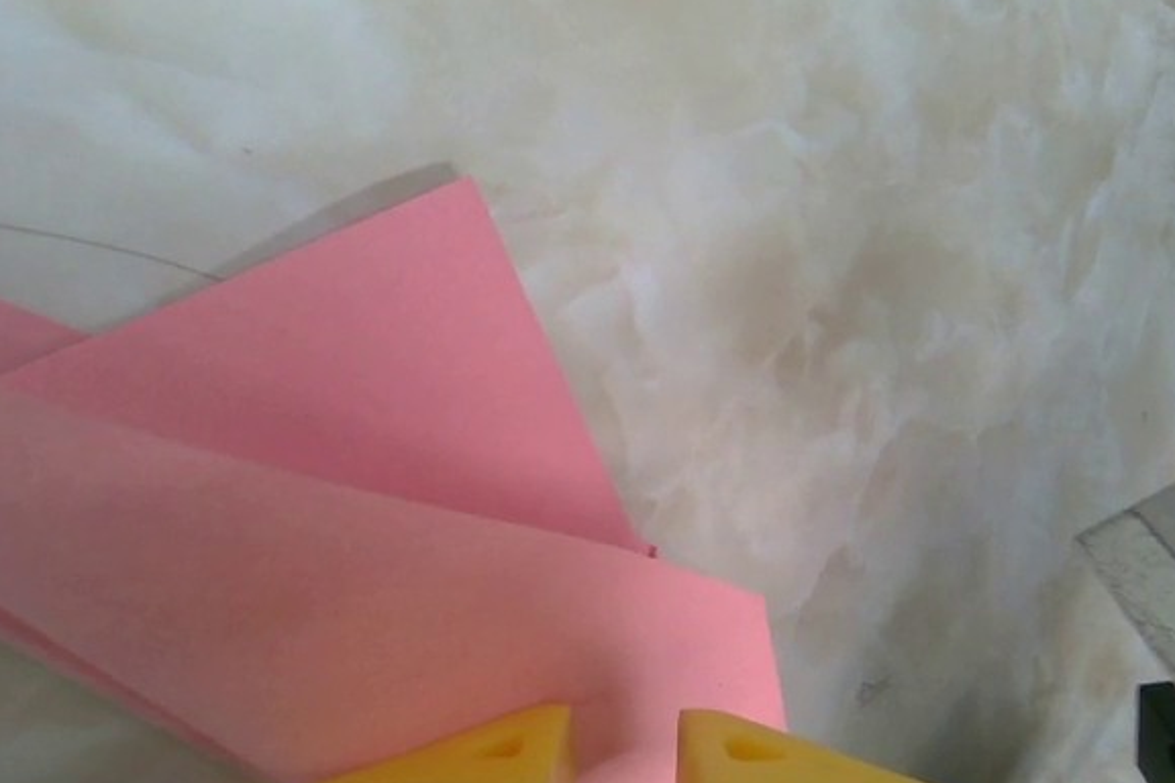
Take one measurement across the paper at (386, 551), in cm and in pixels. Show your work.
Actual span ~ 6.1 cm
Edges: (272, 778), (511, 307)
Span in the image = sqrt((511 - 272)**2 + (778 - 307)**2) = 528 px
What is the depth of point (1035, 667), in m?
0.202
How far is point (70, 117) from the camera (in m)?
0.074
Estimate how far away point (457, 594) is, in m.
0.095
